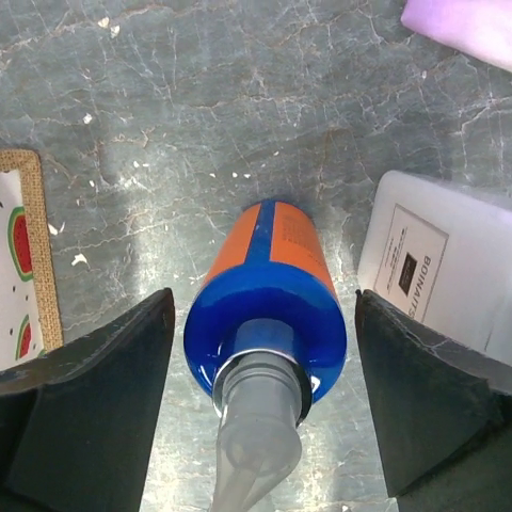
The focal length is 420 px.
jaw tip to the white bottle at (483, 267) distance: 0.072 m
